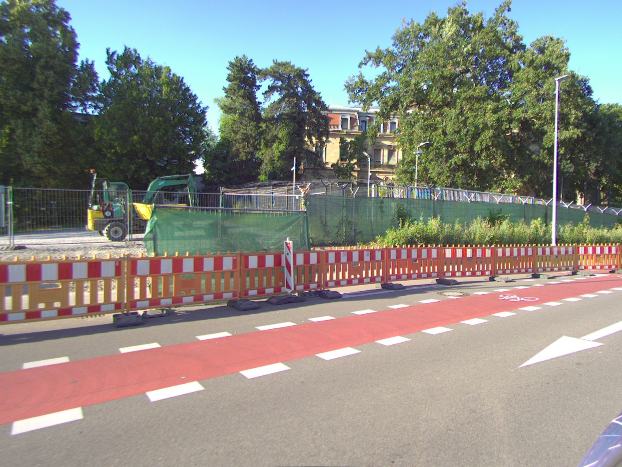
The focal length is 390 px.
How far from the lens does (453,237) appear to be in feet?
54.4

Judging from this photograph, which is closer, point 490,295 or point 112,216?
point 490,295

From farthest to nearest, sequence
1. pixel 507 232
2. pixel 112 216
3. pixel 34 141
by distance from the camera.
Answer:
pixel 34 141
pixel 507 232
pixel 112 216

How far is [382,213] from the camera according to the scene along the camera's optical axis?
17.1 meters

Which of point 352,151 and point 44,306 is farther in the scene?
point 352,151

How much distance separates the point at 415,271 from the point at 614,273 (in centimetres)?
727

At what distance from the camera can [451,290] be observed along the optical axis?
9625 millimetres

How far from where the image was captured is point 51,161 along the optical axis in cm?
2691

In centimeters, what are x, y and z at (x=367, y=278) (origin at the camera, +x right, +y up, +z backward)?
(148, -113, -1013)

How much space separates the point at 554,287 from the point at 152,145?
2501 cm

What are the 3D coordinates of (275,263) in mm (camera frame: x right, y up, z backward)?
(-772, -631, -8432)

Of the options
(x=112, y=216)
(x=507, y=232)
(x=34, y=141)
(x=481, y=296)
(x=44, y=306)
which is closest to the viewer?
(x=44, y=306)

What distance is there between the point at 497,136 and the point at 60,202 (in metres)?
33.1

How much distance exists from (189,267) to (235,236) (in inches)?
51.5

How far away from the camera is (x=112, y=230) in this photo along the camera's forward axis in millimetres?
15943

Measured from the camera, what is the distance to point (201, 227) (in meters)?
7.89

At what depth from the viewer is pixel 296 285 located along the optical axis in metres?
8.79

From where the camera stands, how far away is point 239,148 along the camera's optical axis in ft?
156

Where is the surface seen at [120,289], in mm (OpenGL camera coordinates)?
(-4378, -1231, -8942)

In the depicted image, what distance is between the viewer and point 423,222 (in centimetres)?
1849

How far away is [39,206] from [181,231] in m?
25.9

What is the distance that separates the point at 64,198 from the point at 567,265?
102ft

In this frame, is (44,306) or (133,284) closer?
(44,306)
